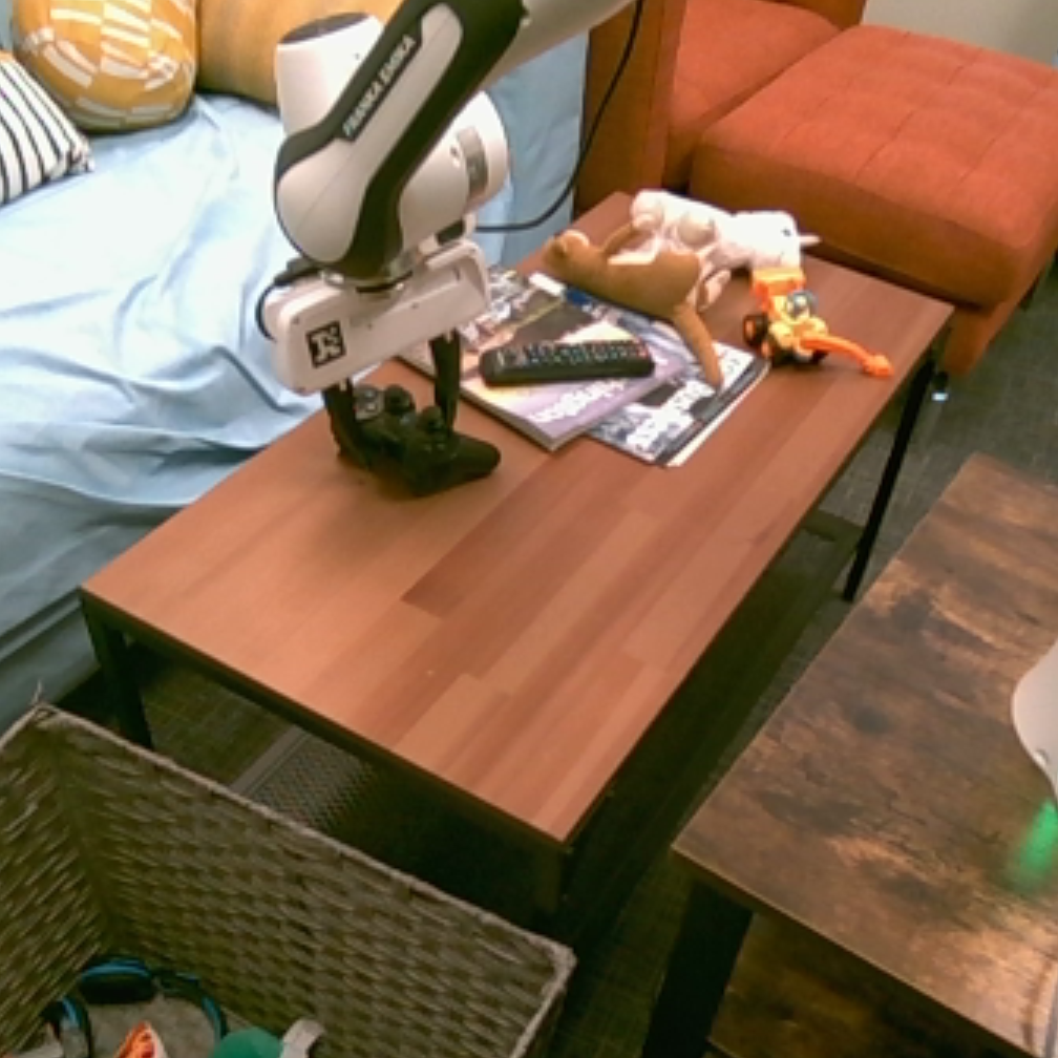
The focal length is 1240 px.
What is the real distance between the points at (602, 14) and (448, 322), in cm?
36.7
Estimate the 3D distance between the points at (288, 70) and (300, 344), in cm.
19.4
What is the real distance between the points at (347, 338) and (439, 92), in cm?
30.1
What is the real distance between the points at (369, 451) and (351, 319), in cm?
12.2
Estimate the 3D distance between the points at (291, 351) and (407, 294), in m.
0.11
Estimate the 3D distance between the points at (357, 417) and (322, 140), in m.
0.29
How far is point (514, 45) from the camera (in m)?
0.69
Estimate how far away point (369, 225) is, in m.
0.79
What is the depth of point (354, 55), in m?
0.85
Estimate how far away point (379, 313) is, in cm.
100.0
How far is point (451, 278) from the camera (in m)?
1.03
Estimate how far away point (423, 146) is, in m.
0.74
